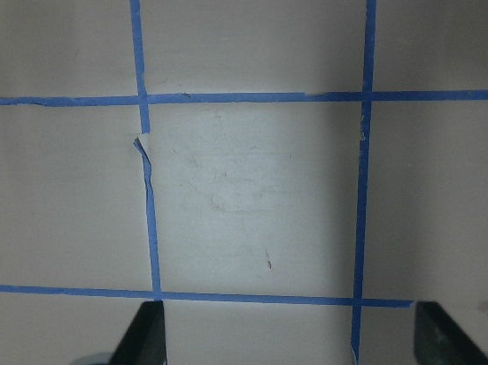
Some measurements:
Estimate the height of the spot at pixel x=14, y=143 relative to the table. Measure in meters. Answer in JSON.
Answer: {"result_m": 0.000}
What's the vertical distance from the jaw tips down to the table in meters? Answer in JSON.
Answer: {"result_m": 0.296}
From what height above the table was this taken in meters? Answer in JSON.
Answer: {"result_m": 0.440}
